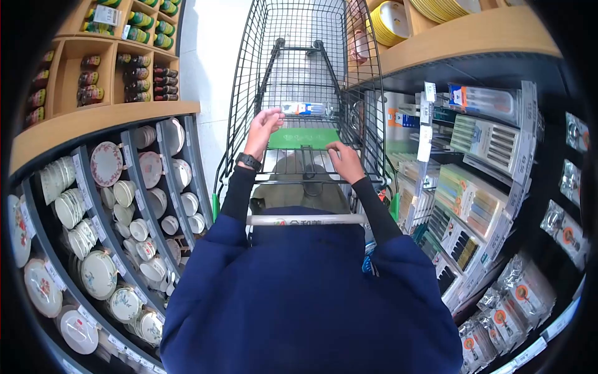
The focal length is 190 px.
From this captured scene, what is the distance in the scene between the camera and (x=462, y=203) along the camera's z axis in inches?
15.71

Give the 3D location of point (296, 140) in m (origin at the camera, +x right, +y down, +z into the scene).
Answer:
(-0.027, -0.194, 0.679)

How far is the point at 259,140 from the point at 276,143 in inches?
10.26

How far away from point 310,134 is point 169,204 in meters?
0.99

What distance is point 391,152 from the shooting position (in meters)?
0.93

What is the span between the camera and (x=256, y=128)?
1.377 ft

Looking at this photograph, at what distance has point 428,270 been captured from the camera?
1.019ft

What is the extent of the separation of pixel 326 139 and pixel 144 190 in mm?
908

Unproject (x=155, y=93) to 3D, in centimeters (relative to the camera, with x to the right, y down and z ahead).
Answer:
(-97.1, -66.5, 84.8)

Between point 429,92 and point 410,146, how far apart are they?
588mm

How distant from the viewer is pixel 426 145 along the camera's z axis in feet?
1.61

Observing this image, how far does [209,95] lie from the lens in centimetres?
112.4

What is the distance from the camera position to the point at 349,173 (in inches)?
17.98

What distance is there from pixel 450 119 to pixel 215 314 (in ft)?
2.68

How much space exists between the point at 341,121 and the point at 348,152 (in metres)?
0.53

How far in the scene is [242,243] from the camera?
396 mm

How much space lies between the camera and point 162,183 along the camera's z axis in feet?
3.22

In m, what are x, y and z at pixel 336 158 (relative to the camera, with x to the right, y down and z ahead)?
(0.085, -0.093, 0.483)
